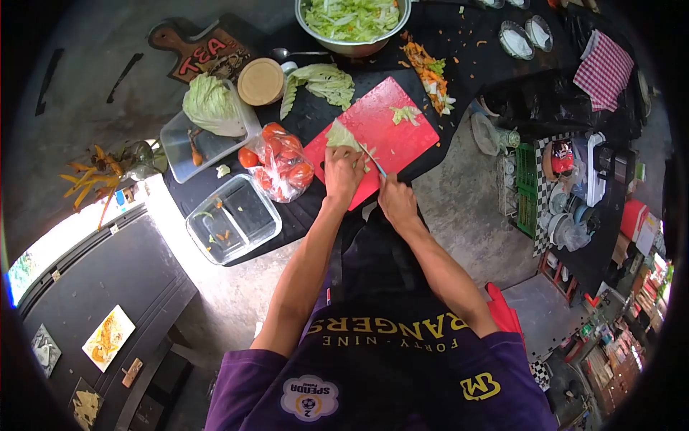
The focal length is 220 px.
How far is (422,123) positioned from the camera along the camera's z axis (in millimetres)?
446

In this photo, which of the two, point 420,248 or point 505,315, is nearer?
point 420,248

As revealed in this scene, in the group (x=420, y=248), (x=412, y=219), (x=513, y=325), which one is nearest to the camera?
(x=420, y=248)

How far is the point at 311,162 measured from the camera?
47.3cm

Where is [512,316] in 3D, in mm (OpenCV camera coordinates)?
(1154, 731, 1034)

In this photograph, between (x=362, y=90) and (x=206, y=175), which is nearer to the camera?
(x=362, y=90)

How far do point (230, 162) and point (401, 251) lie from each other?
1.533 ft

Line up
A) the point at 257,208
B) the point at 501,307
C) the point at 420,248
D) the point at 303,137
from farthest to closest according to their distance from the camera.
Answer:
1. the point at 501,307
2. the point at 257,208
3. the point at 303,137
4. the point at 420,248

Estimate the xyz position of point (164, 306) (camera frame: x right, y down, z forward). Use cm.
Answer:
(-124.4, 68.0, 103.9)

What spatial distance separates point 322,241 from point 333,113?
0.902ft

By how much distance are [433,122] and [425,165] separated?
0.339 feet

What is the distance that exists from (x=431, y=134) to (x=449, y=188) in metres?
0.874

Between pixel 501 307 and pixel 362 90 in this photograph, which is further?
pixel 501 307

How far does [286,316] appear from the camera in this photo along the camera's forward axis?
28.2 cm

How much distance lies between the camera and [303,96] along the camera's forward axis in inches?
17.27

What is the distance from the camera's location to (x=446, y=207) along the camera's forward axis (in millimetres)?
1247

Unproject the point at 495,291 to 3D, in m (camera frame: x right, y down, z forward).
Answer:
(1.130, 0.612, 1.271)

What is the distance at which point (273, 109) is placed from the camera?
44.1cm

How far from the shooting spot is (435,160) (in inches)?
18.87

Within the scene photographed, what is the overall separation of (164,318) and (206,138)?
4.465ft

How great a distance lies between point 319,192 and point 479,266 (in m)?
1.469

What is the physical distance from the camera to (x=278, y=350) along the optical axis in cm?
23.3

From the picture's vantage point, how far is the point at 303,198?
1.719 ft
